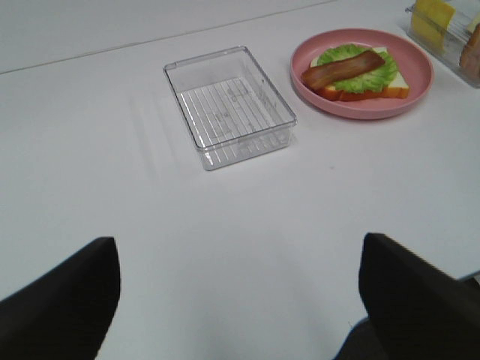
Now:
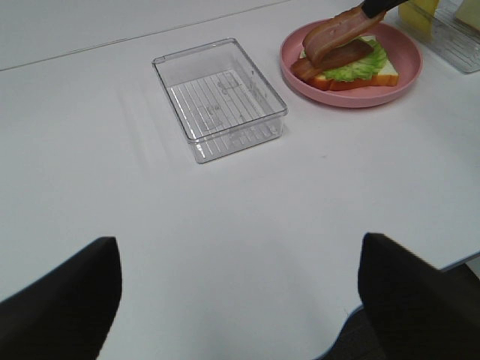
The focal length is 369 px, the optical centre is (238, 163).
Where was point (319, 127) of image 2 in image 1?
[327, 137]
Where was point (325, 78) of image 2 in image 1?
[334, 89]
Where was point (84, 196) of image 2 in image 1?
[92, 200]
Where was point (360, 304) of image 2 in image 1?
[365, 315]
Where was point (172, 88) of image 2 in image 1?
[181, 93]
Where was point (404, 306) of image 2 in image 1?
on the gripper
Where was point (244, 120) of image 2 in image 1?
[253, 129]
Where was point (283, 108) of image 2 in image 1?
[293, 118]
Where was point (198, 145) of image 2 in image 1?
[206, 153]
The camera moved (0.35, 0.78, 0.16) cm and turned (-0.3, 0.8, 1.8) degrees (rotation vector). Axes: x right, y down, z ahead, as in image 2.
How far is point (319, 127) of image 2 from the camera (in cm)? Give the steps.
Same point in image 1: (327, 137)
Lens distortion: small
Without the rotation = (327, 137) rotated by (0.3, -0.8, -1.8) degrees = (321, 132)
Shift in y = 132 − 127 = 5 px, too small to triangulate
Depth ≈ 50.7 cm
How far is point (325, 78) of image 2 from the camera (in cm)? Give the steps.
Same point in image 1: (334, 89)
Lens distortion: small
Without the rotation = (334, 89) rotated by (0.3, -0.8, -1.8) degrees = (326, 84)
Shift in y = 84 − 78 = 6 px, too small to triangulate
Depth ≈ 53.6 cm
